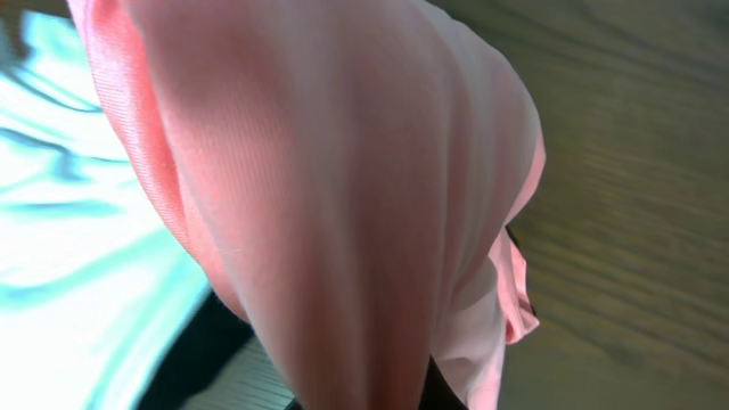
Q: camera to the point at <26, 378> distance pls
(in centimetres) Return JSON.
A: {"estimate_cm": 23.9}
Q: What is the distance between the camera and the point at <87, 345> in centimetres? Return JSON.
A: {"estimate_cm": 24.0}
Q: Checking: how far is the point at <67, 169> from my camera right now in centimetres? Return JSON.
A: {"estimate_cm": 25.5}
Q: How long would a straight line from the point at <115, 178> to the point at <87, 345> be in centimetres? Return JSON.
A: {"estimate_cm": 11.2}
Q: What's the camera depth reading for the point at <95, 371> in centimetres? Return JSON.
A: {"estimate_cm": 23.7}
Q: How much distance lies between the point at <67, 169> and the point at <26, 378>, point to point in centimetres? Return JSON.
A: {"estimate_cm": 13.9}
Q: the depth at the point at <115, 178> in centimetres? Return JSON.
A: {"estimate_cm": 25.1}
